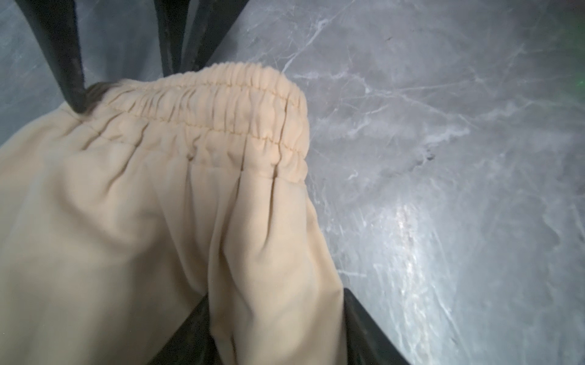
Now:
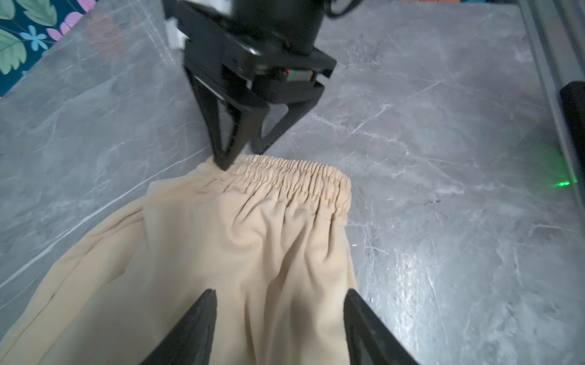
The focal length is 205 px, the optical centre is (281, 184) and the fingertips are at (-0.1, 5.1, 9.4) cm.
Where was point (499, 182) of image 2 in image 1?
[523, 98]
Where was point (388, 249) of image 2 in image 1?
[363, 267]
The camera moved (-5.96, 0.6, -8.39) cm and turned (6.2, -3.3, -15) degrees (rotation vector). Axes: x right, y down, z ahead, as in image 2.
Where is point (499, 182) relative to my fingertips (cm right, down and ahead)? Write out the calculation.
Match in image 1: (523, 98)
Lens distortion: small
Without the rotation = (523, 98) rotated by (-6.2, 3.3, 15) degrees = (559, 187)
Shift in x = 559 - 499 = 60 px
Pixels from centre = 559 - 281 = 278 px
Depth = (focal length · move right - pixels from centre · move ahead) / shift = (205 · (-5.96) - 278 · (-8.39)) / 60 = (-1221.8 - (-2332.42)) / 60 = 1110.62 / 60 = 18.5 cm
Right of the camera ≈ 19.9 cm
Down from the camera ≈ -0.2 cm
Offset = (right, down, depth) - fingertips = (19.9, -0.2, 18.5) - (-0.1, 5.1, 9.4) = (20.0, -5.3, 9.1) cm
If I closed now, would that point be between the fingertips? no
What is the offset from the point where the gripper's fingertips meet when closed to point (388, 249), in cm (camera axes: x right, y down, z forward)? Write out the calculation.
Match in image 1: (363, 267)
Lens distortion: small
Without the rotation = (363, 267) rotated by (-6.2, 3.3, 15) degrees = (353, 318)
Shift in y = 318 - 249 = 69 px
Pixels from centre = 318 - 184 = 134 px
Depth = (focal length · move down - pixels from centre · move ahead) / shift = (205 · 0.6 - 134 · (-8.39)) / 69 = (123 - (-1124.26)) / 69 = 1247.26 / 69 = 18.1 cm
Right of the camera ≈ 9.6 cm
Down from the camera ≈ 5.3 cm
Offset = (right, down, depth) - fingertips = (9.6, 5.3, 18.1) - (-0.1, 5.1, 9.4) = (9.7, 0.2, 8.7) cm
If I closed now, would that point be between the fingertips? no
